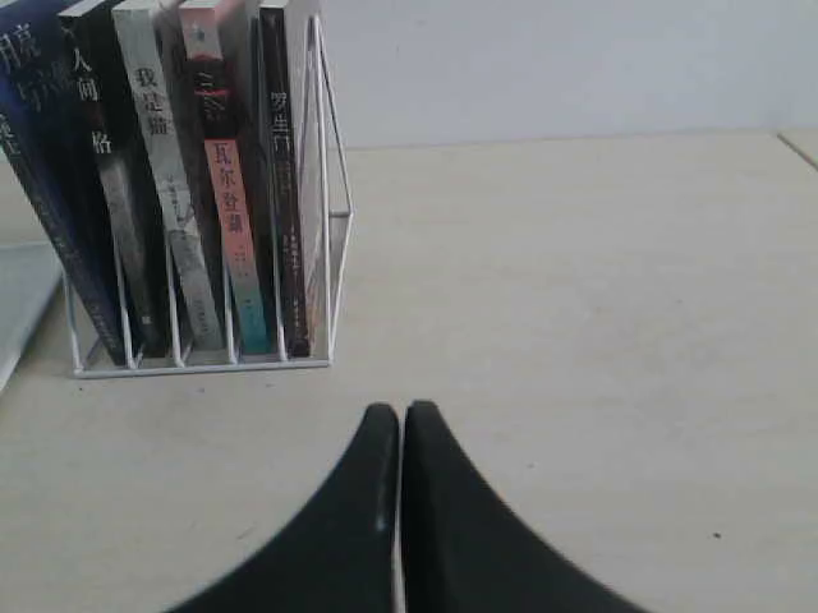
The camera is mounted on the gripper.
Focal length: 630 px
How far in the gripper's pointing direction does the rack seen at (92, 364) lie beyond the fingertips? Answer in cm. Roughly 26.4 centimeters ahead of the tips.
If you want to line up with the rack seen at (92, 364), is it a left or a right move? The answer is left.
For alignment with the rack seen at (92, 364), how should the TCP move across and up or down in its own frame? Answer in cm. Shift 19.8 centimeters left and 12.1 centimeters down.
